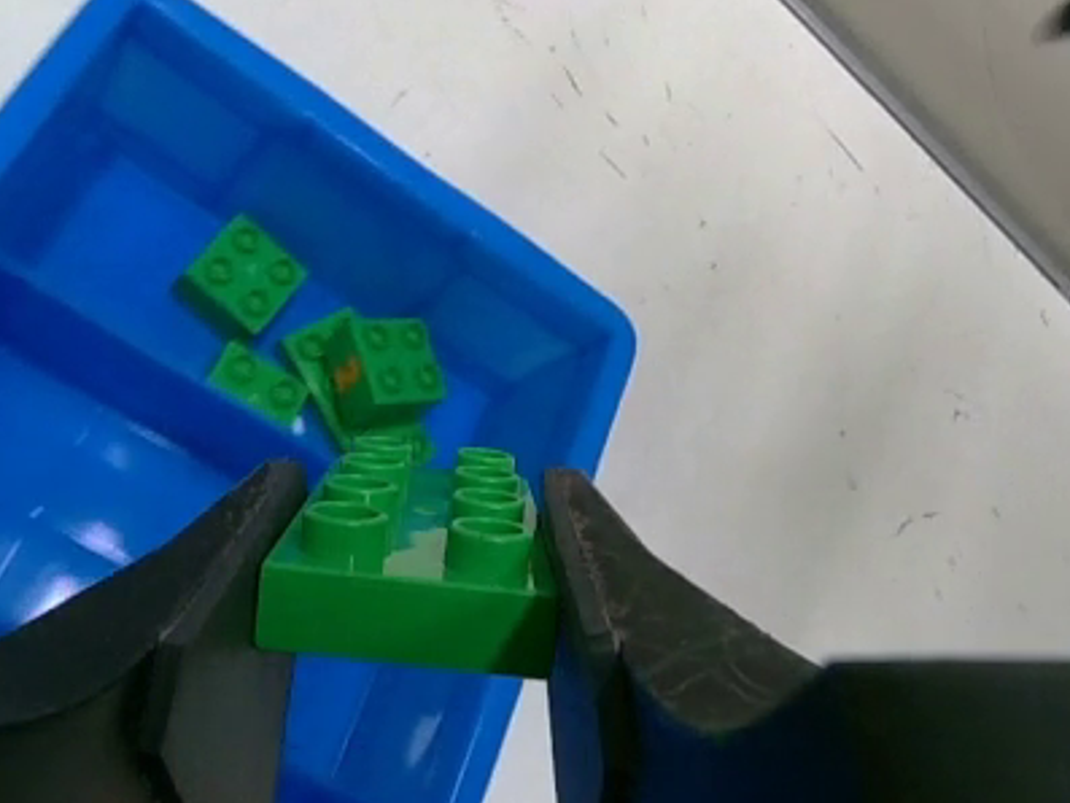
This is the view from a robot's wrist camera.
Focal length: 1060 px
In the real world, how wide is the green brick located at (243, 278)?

about 3.2 cm

